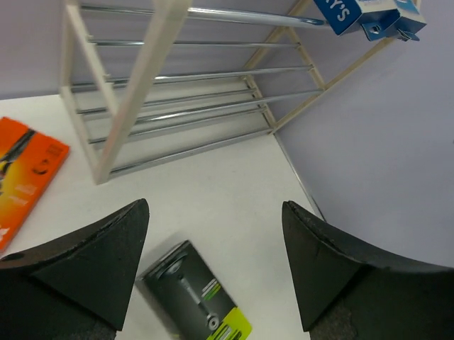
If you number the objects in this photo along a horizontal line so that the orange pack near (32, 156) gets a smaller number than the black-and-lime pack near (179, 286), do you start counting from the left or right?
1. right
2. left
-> 2. left
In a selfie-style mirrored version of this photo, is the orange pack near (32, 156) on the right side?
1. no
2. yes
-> 2. yes
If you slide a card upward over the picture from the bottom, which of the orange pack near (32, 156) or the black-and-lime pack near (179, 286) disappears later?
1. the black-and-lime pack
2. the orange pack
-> 2. the orange pack
